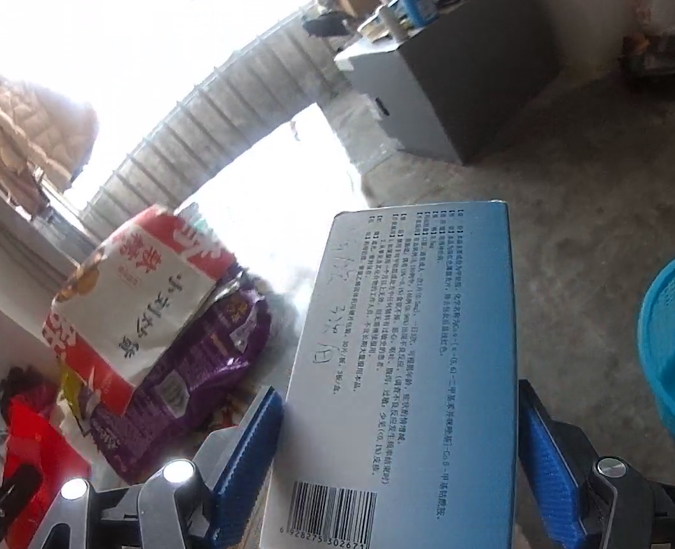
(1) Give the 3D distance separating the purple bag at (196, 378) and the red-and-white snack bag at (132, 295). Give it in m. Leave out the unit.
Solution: 0.099
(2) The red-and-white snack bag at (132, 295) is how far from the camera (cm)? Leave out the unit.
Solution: 31.8
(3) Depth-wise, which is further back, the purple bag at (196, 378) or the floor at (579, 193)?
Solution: floor
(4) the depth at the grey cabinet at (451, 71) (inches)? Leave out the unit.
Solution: 35.0
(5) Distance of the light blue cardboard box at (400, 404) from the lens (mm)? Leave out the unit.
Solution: 107
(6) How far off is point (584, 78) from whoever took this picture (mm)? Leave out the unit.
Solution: 1039
